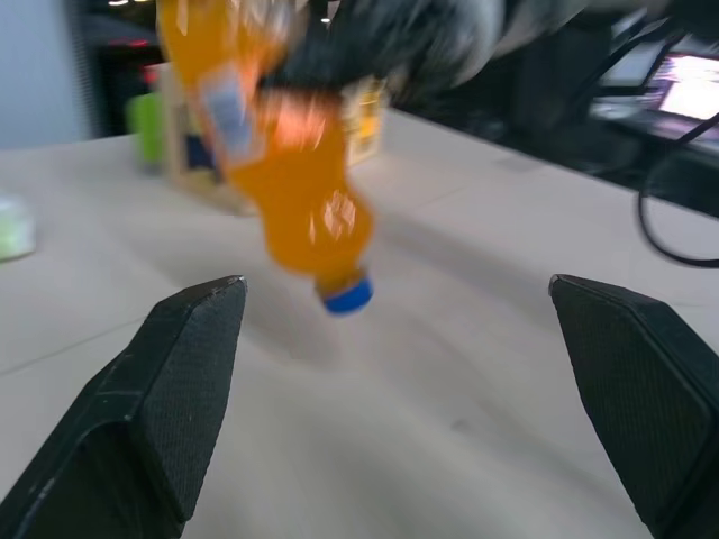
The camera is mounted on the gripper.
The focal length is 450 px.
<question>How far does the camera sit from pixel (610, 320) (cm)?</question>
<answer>about 7.8cm</answer>
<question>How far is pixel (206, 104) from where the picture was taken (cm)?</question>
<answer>about 17.1cm</answer>
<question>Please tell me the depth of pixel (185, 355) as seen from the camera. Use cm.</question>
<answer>about 7.0cm</answer>
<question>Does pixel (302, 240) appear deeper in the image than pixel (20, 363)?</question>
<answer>nope</answer>
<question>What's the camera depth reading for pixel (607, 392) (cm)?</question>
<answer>about 7.9cm</answer>
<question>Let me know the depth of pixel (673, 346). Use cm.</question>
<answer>about 6.6cm</answer>
